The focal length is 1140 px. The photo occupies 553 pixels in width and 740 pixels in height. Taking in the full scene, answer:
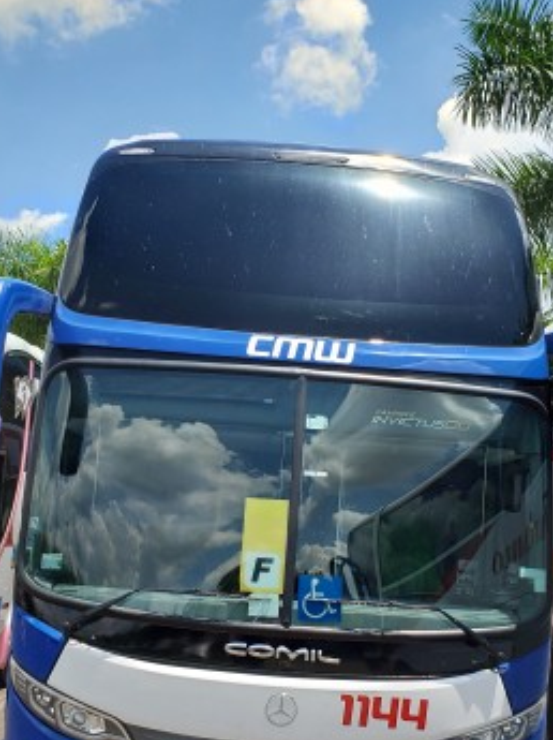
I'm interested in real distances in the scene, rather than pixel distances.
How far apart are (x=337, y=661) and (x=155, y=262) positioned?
2246mm

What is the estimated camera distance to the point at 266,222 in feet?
20.0

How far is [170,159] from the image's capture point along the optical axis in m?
6.36

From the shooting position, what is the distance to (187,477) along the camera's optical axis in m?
5.49

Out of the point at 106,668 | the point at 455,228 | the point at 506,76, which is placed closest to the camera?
the point at 106,668

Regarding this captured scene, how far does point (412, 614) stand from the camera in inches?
208

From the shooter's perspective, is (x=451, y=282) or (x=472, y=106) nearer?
(x=451, y=282)

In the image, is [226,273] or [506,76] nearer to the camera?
[226,273]

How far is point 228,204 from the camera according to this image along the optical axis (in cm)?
617

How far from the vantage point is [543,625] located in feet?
18.1

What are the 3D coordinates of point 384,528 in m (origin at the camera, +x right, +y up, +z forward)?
(0.52, -0.76, 5.40)

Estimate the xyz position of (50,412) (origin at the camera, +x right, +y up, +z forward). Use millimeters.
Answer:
(-1119, -214, 5671)

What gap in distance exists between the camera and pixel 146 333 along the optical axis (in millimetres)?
5674

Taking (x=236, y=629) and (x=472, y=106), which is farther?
(x=472, y=106)

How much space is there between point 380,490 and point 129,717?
5.17ft

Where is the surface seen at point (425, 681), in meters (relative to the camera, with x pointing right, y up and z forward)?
(0.69, -1.43, 5.18)

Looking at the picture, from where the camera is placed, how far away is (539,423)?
5720 mm

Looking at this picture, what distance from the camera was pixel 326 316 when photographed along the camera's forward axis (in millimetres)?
5811

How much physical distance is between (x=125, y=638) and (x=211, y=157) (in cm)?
269

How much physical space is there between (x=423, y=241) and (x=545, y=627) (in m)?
2.10

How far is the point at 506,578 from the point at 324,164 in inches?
96.7

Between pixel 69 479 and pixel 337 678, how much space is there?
160 cm

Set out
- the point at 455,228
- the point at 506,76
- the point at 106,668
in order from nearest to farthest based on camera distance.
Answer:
the point at 106,668 < the point at 455,228 < the point at 506,76
